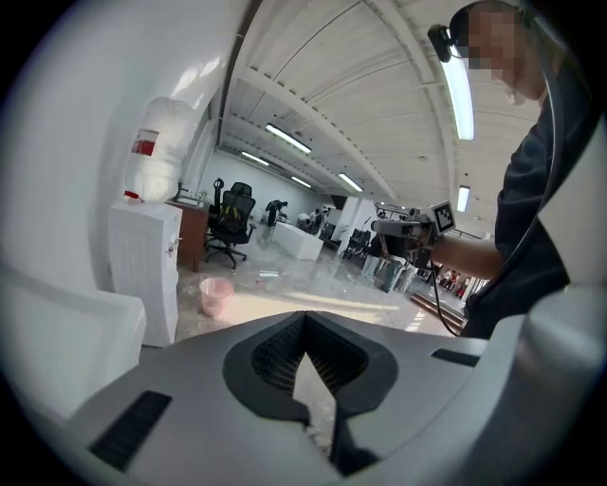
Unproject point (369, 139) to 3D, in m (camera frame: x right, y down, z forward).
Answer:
(1.302, -2.022, 2.264)

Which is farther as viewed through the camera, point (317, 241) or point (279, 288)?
point (317, 241)

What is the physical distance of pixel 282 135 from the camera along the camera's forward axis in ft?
8.805

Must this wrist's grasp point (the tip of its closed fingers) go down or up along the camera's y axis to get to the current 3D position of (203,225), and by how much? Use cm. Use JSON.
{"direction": "up", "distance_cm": 24.0}

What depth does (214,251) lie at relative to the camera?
2.078 metres

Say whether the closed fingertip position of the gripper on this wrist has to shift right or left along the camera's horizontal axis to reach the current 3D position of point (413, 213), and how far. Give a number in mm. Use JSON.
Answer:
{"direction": "right", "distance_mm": 289}

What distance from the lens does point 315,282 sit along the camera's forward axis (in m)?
2.418

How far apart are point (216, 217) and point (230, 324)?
1.403m

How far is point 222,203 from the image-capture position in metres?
2.041

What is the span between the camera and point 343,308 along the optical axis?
6.180 feet

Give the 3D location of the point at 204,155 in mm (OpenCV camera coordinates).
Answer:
(-3006, -2708, 3480)

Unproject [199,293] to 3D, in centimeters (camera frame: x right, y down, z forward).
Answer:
(-100.3, 49.6, 118.1)

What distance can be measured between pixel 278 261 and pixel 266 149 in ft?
14.264

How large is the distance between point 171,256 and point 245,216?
1.687 meters

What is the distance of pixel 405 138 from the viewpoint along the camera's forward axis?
1.756m

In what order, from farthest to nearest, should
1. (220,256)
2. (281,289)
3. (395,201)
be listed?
(395,201) > (220,256) > (281,289)

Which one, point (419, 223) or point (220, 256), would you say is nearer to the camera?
point (419, 223)

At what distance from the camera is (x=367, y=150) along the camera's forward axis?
2.662 metres

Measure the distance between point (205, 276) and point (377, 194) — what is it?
218.19 inches

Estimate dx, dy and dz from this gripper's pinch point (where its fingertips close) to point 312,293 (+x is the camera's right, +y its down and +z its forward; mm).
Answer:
(142, 687, 1904)

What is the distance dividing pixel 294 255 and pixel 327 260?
1092 millimetres

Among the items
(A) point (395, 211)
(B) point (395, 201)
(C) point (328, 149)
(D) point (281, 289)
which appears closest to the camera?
(D) point (281, 289)

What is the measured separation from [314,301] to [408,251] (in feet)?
5.559

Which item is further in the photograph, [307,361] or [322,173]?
[322,173]

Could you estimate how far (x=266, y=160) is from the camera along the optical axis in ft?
16.811

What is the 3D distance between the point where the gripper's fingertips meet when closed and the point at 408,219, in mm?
374

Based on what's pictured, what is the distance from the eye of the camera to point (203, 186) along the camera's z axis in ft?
14.901
